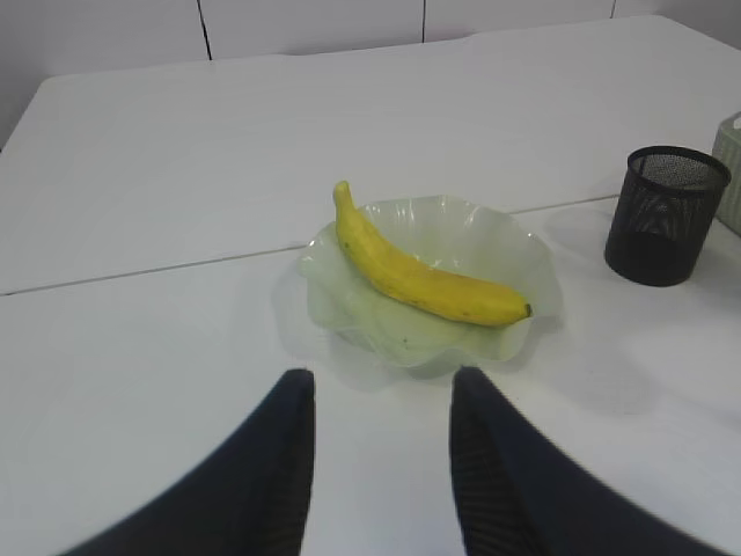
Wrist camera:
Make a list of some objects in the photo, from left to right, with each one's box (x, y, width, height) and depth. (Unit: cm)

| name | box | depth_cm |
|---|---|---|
| translucent green bowl | [300, 196, 263, 171] | 55.8 |
| yellow banana | [333, 182, 197, 143] | 51.0 |
| black mesh cup | [604, 146, 127, 140] | 47.9 |

